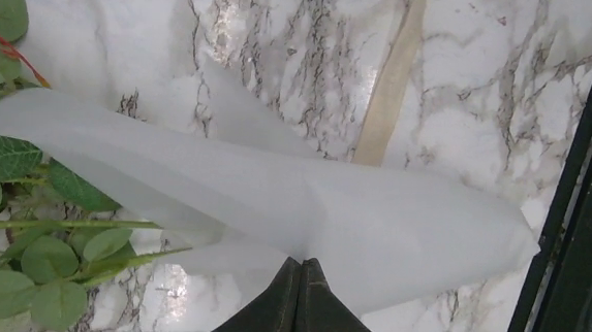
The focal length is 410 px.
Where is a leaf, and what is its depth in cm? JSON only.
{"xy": [50, 259], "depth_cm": 26.3}
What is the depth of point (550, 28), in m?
0.350
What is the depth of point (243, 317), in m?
0.091
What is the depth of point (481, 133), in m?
0.355
